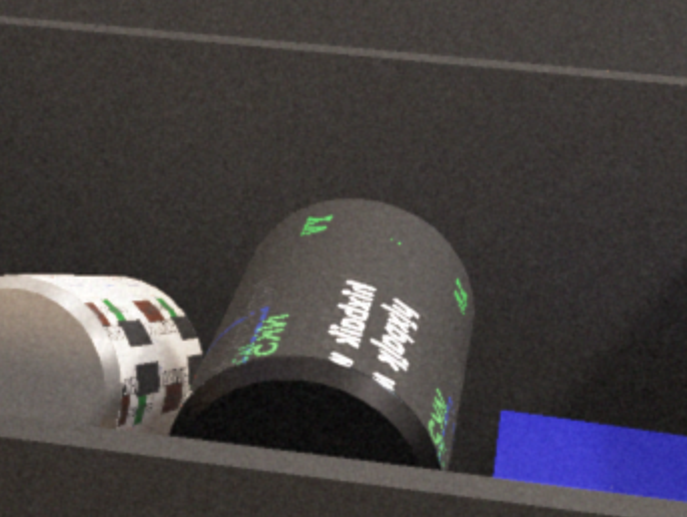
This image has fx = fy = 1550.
The camera sees the can seen at (63,351) at a depth of 49.7 cm.
The camera sees the surface at (465,247) at a depth of 63.8 cm.
The camera sees the surface at (257,215) at a depth of 64.6 cm.
The camera sees the surface at (549,241) at a depth of 63.1 cm.
The camera sees the surface at (9,259) at a depth of 67.4 cm.
The camera sees the surface at (127,421) at a depth of 50.9 cm.
Of the surface at (259,255) and the surface at (549,461), the one nearer the lens is the surface at (259,255).
Between the surface at (257,215) and the can seen at (63,351), the distance is 16.6 cm.
